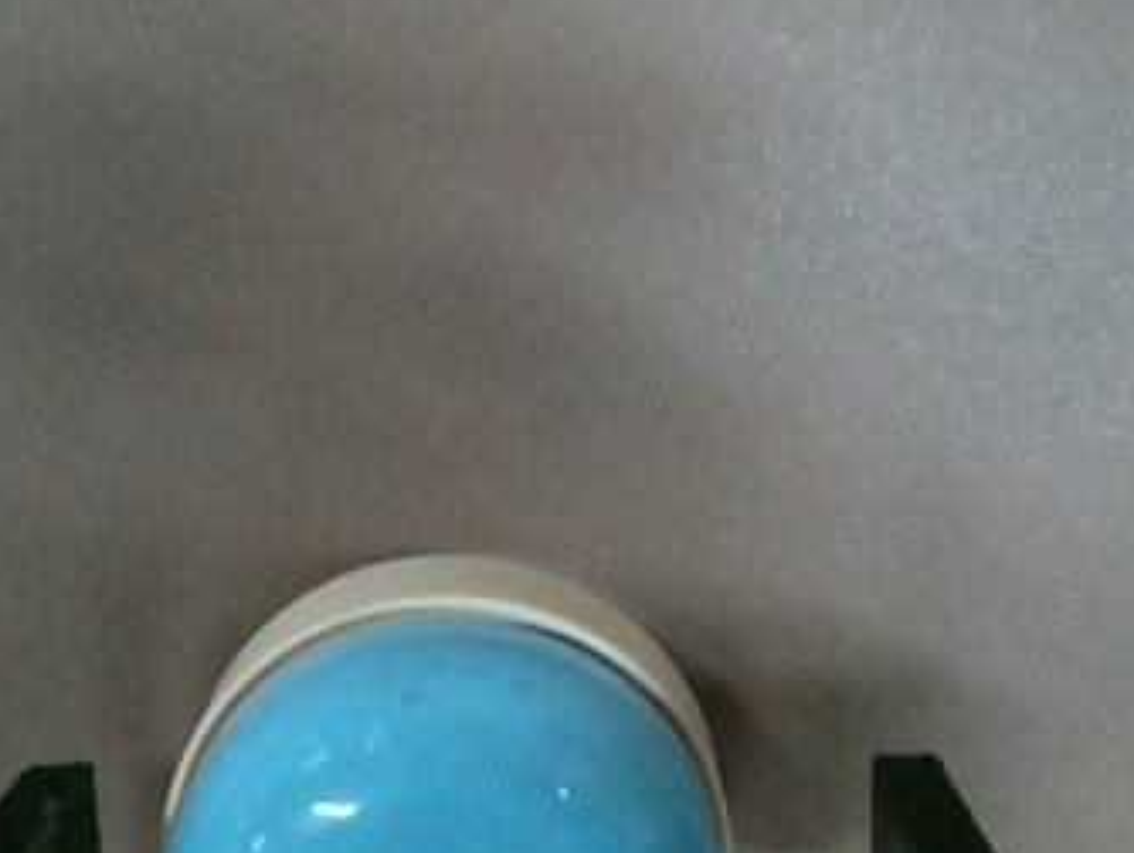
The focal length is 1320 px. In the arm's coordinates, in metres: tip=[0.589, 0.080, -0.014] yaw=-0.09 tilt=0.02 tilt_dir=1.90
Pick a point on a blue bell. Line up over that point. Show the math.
Blue bell: at (446, 847)
Going straight down, the gripper lands at: (484, 783)
Gap right in the picture ≈ 0.000 m
Gap up in the picture ≈ 0.014 m (measured parallel to the ground, though from here the point appears below the landing spot)
Picture right, in the arm's axes = (cos(yaw), sin(yaw)) = (cos(-0.09), sin(-0.09)) = (0.996, -0.090)
Picture up, in the arm's axes = (-sin(yaw), cos(yaw)) = (0.090, 0.996)
Move = gap right × picture right + gap up × picture up = 0.000 × (0.996, -0.090) + 0.014 × (0.090, 0.996) = (0.001, 0.014) m
Goal = tip + move = (0.589, 0.080) + (0.001, 0.014) = (0.590, 0.094) m
Distance to move = √(0.001² + 0.014²) = 0.014 m
Already lined up (within 0.02 m)? 0.014 < 0.02, so yes
